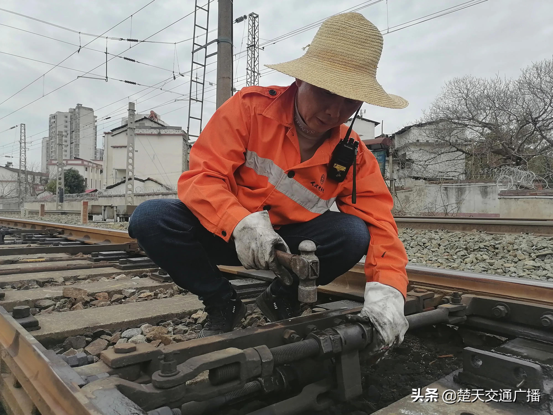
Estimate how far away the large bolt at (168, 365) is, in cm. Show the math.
Endpoints: (168, 351), (168, 377)
Physical size ≈ 6.4 cm
Size in pixels = 377 - 351 = 26 px
Focal length ≈ 410 px
Distance = focal length × physical size / size in pixels = 410 × 6.4 / 26 = 100.9 cm
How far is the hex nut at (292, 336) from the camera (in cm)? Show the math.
Endpoints: (283, 338), (302, 338)
Physical size ≈ 6.7 cm
Size in pixels = 302 - 283 = 19 px
Distance = focal length × physical size / size in pixels = 410 × 6.7 / 19 = 144.6 cm
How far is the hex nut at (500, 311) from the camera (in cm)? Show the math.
Endpoints: (492, 310), (508, 310)
Physical size ≈ 7.4 cm
Size in pixels = 508 - 492 = 16 px
Distance = focal length × physical size / size in pixels = 410 × 7.4 / 16 = 189.6 cm
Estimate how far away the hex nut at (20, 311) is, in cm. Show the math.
Endpoints: (12, 312), (30, 312)
Physical size ≈ 8.8 cm
Size in pixels = 30 - 12 = 18 px
Distance = focal length × physical size / size in pixels = 410 × 8.8 / 18 = 200.4 cm
